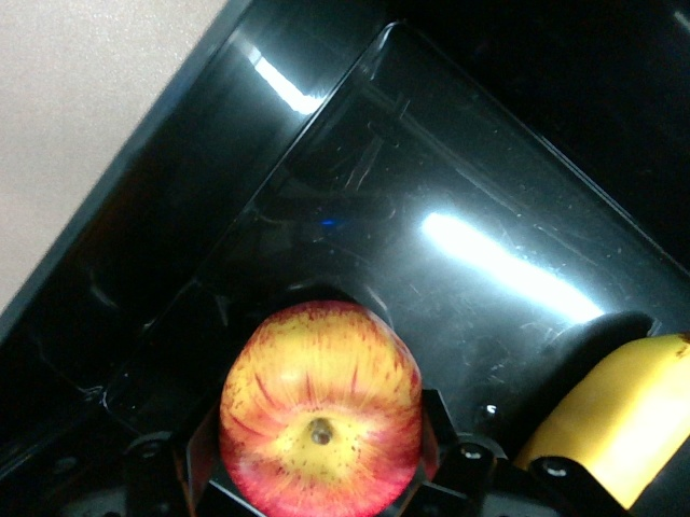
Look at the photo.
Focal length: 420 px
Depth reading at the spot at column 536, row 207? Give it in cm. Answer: 18.4 centimetres
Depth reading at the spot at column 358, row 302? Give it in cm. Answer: 18.7 centimetres
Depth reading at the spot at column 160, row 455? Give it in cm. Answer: 10.9 centimetres
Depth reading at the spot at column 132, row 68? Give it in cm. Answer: 17.2 centimetres
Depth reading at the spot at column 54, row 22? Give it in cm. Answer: 16.9 centimetres
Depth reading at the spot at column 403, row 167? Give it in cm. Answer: 18.0 centimetres
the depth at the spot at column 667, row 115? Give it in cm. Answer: 12.7 centimetres
